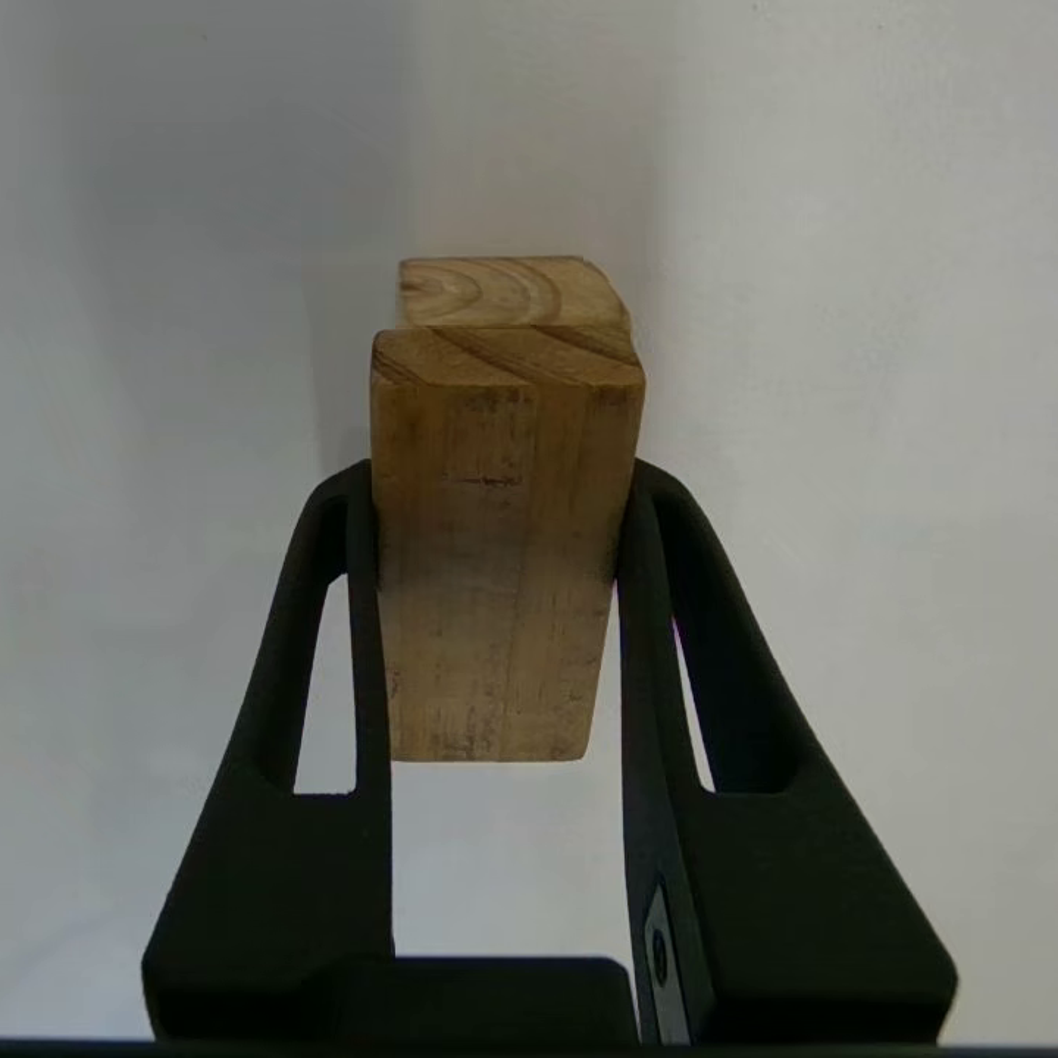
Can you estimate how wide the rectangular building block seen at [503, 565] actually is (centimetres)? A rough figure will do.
Just about 3 cm.
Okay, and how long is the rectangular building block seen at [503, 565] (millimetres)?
It's about 73 mm long.
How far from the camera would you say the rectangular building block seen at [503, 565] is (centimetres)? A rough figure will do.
Close to 12 cm.
